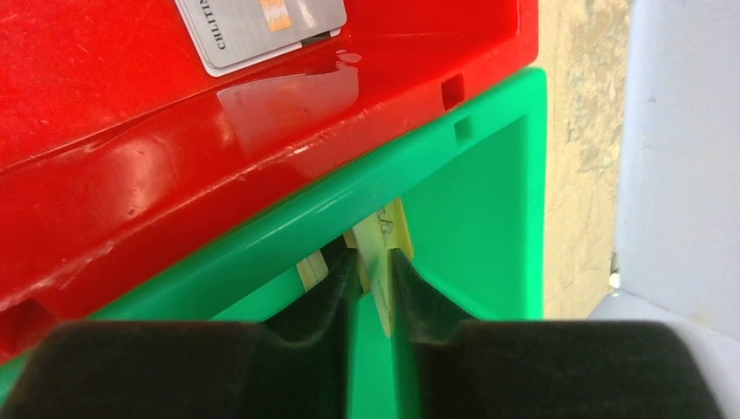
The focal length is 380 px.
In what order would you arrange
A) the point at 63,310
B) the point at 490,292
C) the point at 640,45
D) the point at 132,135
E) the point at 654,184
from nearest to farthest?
the point at 63,310 < the point at 132,135 < the point at 490,292 < the point at 640,45 < the point at 654,184

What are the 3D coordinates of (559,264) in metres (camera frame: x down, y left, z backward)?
(0.045, -0.170, -0.350)

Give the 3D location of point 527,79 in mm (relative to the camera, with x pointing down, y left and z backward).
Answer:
(-35, -39, -98)

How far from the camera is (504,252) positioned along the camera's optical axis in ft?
0.46

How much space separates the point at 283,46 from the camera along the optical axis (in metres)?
0.13

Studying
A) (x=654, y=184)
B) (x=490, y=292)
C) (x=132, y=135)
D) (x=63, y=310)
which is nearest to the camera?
(x=63, y=310)

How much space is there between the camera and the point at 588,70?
27.2 centimetres

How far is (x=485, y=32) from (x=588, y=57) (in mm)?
217

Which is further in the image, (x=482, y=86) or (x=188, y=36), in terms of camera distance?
(x=188, y=36)

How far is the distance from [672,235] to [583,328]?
0.47m

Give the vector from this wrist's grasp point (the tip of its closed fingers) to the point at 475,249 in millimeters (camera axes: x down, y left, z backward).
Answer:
(-2, -41, -3)

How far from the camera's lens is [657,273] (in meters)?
0.44

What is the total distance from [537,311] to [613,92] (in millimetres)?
240

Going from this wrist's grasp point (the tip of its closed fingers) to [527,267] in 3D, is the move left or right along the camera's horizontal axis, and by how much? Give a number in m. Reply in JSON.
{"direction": "right", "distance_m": 0.056}

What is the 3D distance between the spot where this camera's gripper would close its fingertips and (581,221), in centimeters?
27.7

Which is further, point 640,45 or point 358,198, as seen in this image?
point 640,45

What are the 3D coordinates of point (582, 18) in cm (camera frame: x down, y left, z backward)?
(-13.0, -13.5, -24.7)

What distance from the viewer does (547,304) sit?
36.4cm

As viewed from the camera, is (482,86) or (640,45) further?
(640,45)

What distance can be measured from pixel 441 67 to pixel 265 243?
57mm

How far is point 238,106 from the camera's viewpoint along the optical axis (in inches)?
3.98

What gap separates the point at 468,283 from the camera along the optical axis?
168 millimetres

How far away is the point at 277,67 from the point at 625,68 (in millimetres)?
302

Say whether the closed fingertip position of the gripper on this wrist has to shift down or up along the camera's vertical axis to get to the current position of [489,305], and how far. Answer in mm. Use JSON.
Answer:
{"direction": "down", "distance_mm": 24}

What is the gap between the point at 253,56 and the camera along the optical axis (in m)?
0.13

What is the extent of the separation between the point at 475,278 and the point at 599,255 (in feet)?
1.02

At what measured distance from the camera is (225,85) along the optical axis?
0.13 metres
